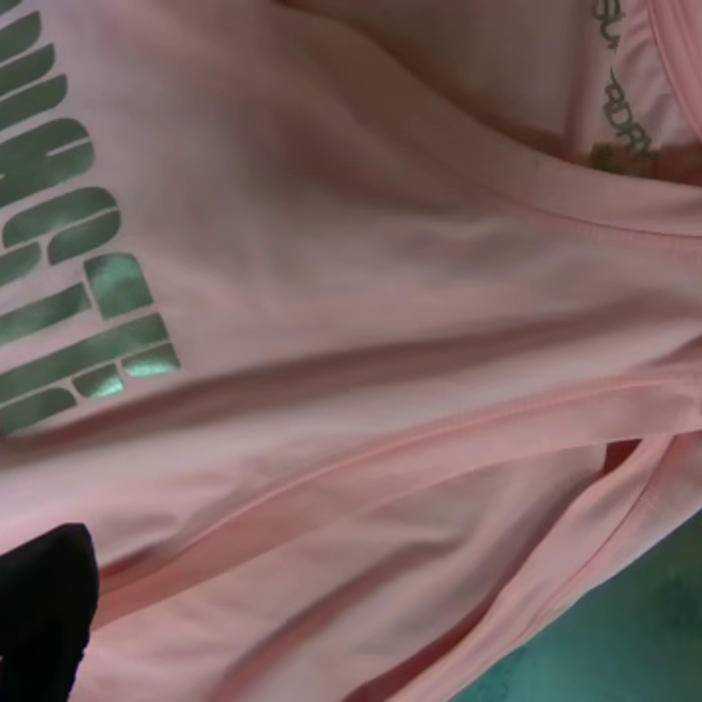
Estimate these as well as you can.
**Question:** Which side of the fingers is the pink T-shirt at (248,303) on, and how far over?
Options: right by 5.0 cm | left by 5.0 cm
**Answer:** left by 5.0 cm

**Question:** Robot self-check: advance 7 cm in gripper direction; still short of the pink T-shirt at (248,303)?
Options: No | Yes
**Answer:** Yes

